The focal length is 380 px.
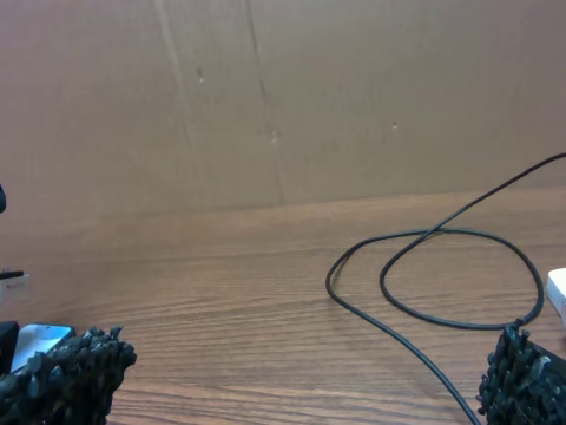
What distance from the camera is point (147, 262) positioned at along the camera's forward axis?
56.6cm

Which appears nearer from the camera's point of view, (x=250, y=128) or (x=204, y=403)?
(x=204, y=403)

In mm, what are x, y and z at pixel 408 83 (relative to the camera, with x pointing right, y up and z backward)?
(181, 185, -535)

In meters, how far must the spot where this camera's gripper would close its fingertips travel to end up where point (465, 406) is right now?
0.230

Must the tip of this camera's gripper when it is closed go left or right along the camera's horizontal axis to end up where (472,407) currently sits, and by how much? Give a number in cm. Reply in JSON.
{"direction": "right", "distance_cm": 12.8}

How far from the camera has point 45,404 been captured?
0.235 ft

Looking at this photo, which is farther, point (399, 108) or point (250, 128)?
point (250, 128)

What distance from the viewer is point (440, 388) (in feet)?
0.924

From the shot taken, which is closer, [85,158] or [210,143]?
[210,143]

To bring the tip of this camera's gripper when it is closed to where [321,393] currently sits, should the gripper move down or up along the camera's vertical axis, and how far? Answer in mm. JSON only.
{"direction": "down", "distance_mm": 110}

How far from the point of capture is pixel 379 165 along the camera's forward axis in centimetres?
59.5

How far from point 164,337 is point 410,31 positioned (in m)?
0.491

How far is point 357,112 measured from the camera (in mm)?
570

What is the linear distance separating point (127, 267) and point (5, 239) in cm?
37.8

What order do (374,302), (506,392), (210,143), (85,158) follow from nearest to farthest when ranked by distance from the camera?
(506,392) → (374,302) → (210,143) → (85,158)

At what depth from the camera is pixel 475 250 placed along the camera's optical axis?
430mm

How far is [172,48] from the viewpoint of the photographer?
0.597 metres

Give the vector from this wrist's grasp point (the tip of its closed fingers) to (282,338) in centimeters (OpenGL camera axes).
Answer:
(-0.6, -8.7, -27.4)

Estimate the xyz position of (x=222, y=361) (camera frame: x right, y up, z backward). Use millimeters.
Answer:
(-56, -138, -359)

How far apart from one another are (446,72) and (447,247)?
0.818 ft

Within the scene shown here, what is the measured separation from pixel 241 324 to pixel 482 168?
42.2 cm

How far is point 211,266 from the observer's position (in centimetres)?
52.2

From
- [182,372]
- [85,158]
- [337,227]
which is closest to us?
[182,372]

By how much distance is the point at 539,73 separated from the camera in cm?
49.0

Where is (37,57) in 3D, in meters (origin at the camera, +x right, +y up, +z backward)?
(-0.405, 0.257, -0.655)

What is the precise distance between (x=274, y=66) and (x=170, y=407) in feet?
1.514

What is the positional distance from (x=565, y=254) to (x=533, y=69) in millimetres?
261
